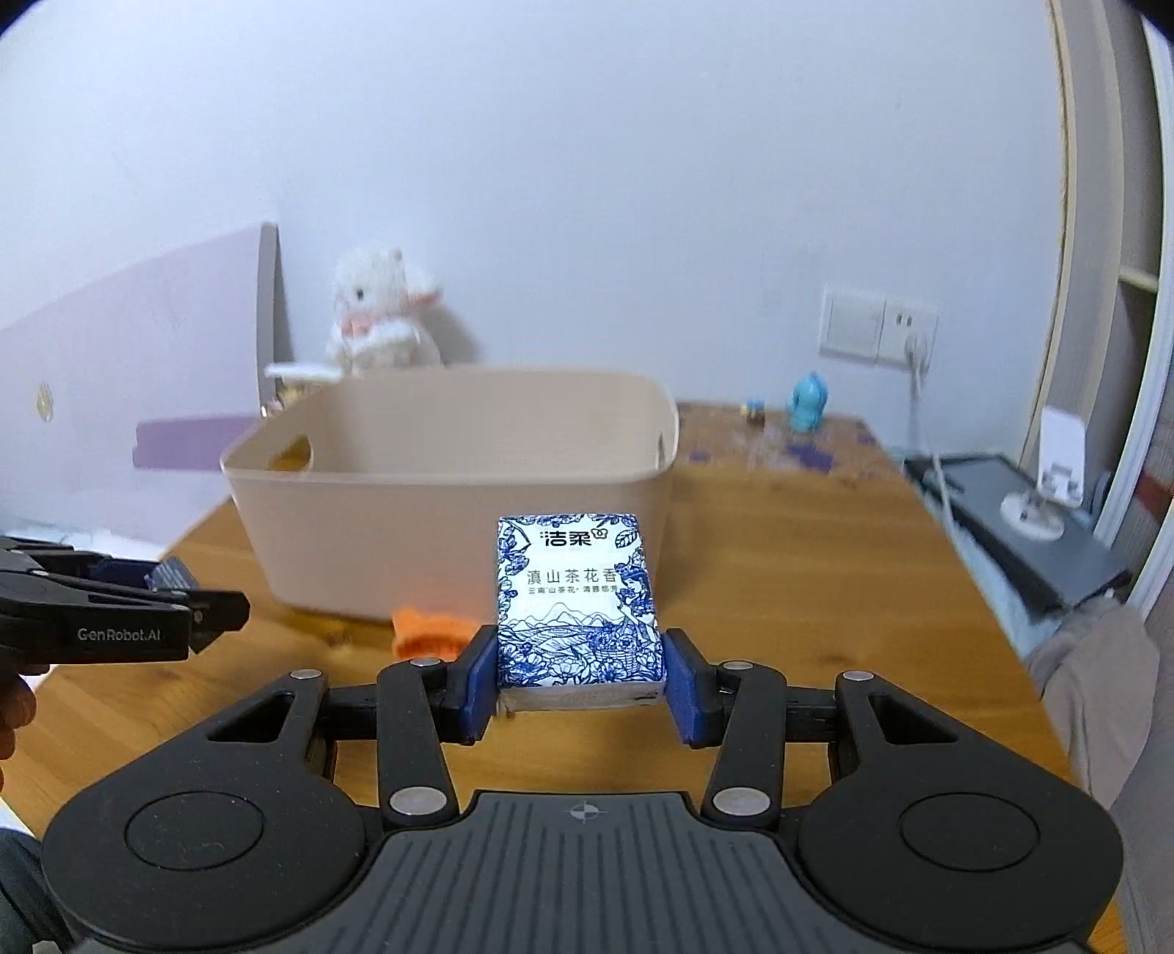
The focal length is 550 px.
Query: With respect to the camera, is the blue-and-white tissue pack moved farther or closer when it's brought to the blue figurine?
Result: Farther.
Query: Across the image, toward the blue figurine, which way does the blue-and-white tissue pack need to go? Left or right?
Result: Right.
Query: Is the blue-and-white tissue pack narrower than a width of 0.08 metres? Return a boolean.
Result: True
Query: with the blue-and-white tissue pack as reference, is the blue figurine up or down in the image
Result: Up.
